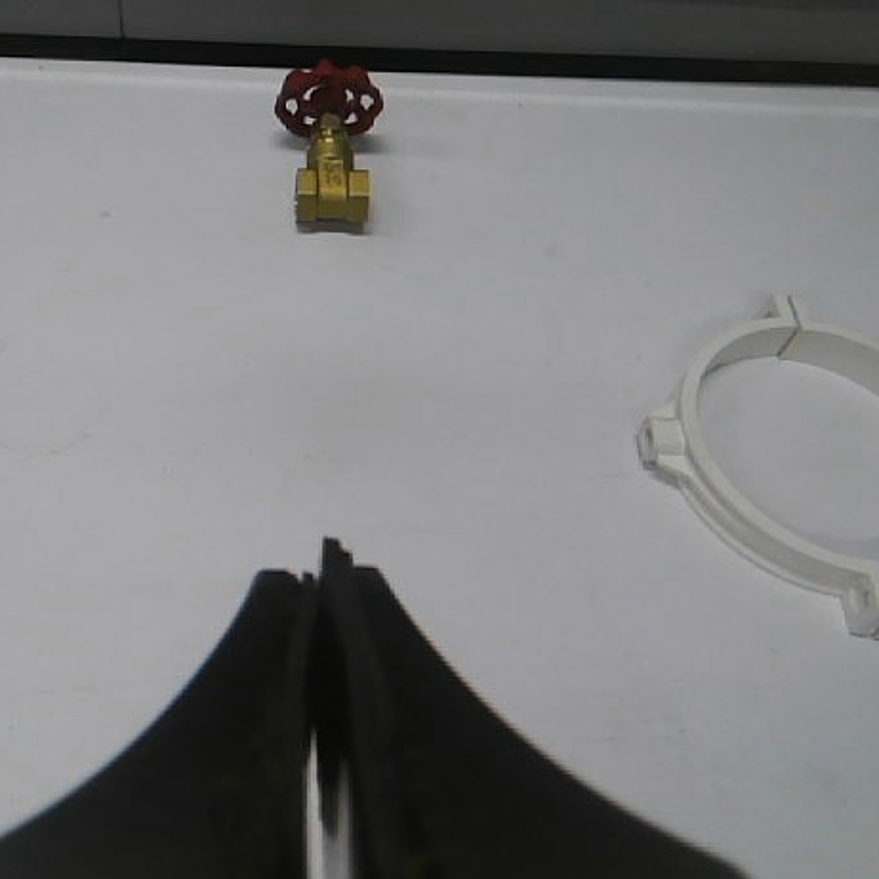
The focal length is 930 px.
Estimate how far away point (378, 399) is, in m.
0.393
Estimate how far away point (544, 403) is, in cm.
39.7
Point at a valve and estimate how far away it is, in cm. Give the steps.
Pixel: (327, 103)
Edges: (325, 219), (330, 64)
Size in the image = √((330 − 325)² + (219 − 64)²) = 155 px
Actual size ≈ 7.1 cm
Distance from the camera = focal length × actual size / size in the image = 930 × 7.1 / 155 = 42.6 cm
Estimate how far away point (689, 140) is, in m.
0.504
